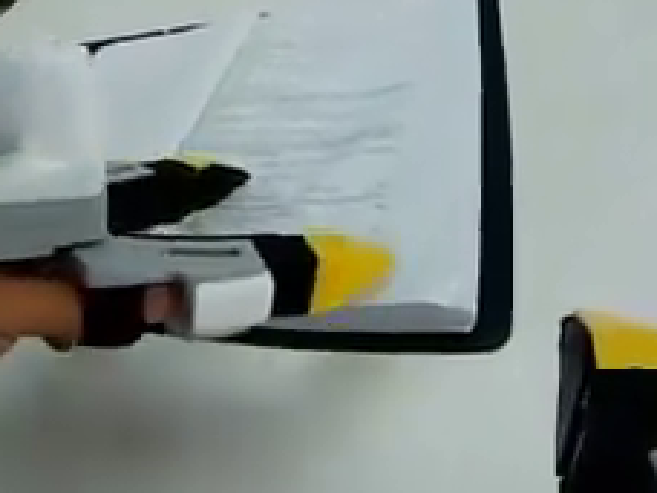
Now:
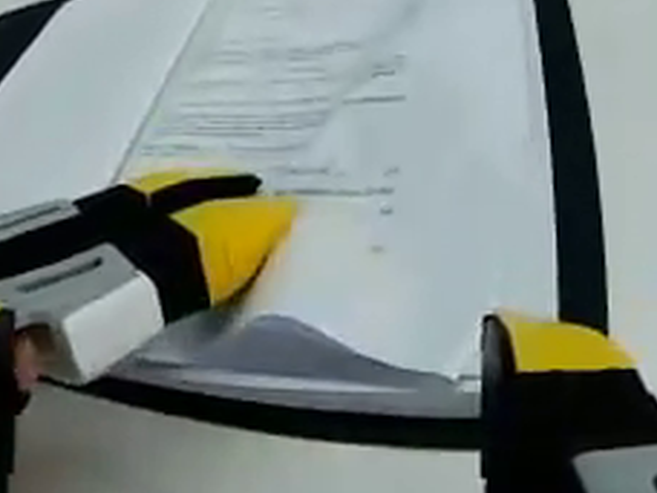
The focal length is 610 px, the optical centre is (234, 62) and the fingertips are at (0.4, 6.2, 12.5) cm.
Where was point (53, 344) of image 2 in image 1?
[182, 302]
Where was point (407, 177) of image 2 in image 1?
[389, 209]
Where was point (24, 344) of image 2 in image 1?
[159, 295]
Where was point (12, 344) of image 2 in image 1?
[145, 291]
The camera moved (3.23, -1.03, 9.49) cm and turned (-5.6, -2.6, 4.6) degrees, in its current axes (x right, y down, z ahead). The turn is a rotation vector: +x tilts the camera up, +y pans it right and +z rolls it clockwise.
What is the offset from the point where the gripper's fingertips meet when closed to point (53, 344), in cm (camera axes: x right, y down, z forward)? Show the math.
In image 1: (182, 302)
Lens distortion: too large to triangulate
Estimated depth: about 13.7 cm
Right of the camera: about -4.6 cm
Down from the camera: about 7.1 cm
From the fingertips = (right, down, depth) - fingertips = (-4.6, 7.1, 13.7) - (0.4, 6.2, 12.5) = (-5.0, 0.9, 1.2) cm
Is that point where the fingertips would close? maybe
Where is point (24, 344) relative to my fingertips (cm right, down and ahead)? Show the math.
In image 1: (159, 295)
Lens distortion: too large to triangulate
Estimated depth: about 13.6 cm
Right of the camera: about -5.3 cm
Down from the camera: about 7.1 cm
From the fingertips = (right, down, depth) - fingertips = (-5.3, 7.1, 13.6) - (0.4, 6.2, 12.5) = (-5.7, 0.9, 1.1) cm
Is that point where the fingertips would close? no
